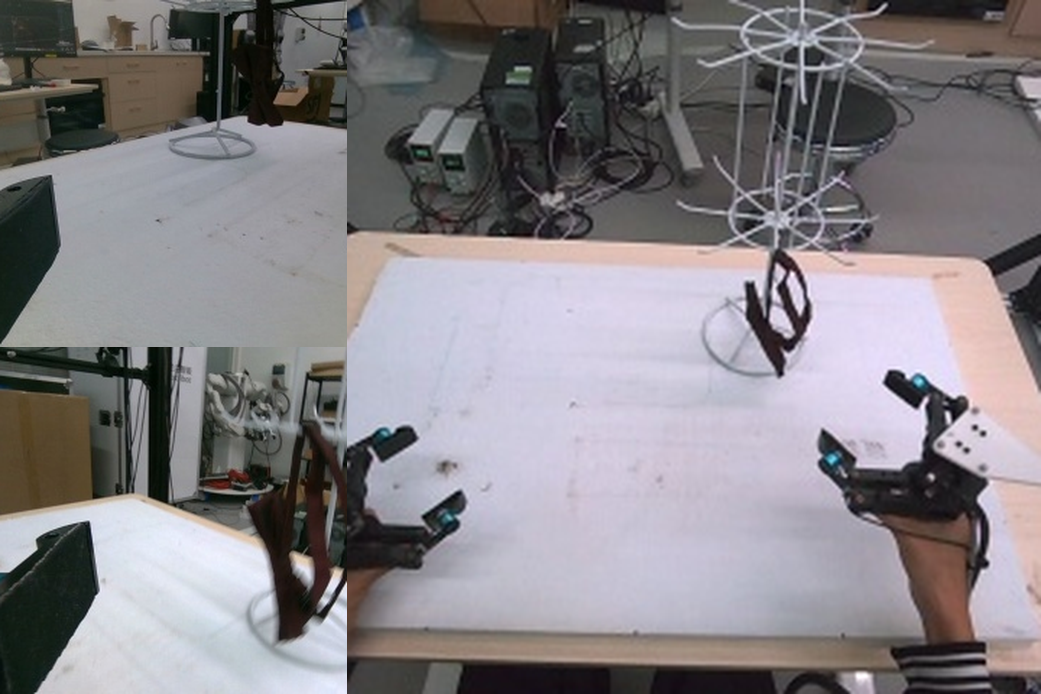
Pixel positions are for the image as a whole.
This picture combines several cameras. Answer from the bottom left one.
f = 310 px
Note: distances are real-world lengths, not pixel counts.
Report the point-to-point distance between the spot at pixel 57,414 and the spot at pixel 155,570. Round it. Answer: 6 ft
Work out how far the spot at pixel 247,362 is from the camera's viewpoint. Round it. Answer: 11 ft
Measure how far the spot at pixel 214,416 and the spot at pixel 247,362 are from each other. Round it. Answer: 4 ft
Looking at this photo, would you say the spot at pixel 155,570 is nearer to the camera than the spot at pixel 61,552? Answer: Nope
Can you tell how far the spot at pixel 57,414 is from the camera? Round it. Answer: 6 ft
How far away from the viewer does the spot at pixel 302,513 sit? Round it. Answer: 5 ft
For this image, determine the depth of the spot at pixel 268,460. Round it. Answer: 12 ft
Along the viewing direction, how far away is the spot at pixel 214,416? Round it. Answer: 9 ft
